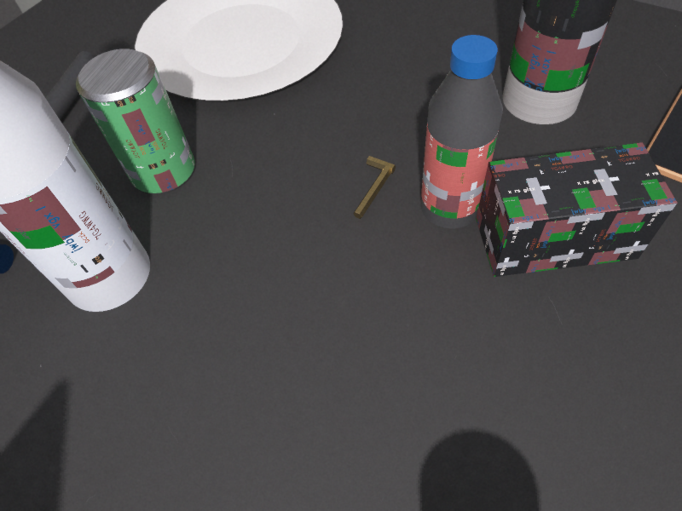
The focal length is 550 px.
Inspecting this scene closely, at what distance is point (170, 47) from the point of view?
654 mm

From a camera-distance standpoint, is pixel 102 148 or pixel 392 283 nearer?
pixel 392 283

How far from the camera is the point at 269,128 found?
57.7cm

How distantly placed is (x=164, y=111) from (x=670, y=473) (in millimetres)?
475

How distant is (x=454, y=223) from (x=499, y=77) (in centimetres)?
21.4

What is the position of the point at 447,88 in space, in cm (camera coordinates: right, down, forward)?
(7.5, -11.7, 38.5)

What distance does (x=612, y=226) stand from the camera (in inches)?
16.27

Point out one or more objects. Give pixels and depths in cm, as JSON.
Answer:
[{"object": "hex key", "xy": [376, 185], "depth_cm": 51.2}, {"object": "plate", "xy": [238, 44], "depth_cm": 65.4}, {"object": "can", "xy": [136, 119], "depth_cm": 45.7}, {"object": "bottle", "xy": [461, 134], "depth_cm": 39.5}]

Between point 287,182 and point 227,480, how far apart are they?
0.28m

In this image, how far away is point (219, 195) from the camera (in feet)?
1.74

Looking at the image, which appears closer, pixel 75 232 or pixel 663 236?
pixel 75 232

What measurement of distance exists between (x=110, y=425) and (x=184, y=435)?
59 mm

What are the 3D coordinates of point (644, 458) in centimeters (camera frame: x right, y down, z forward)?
(20.6, 13.8, 37.2)

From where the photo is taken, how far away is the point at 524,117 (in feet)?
1.82

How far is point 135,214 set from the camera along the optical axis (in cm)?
52.4

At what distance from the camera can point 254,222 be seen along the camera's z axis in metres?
0.51

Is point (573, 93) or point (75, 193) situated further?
point (573, 93)

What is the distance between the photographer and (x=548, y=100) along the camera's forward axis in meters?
0.53
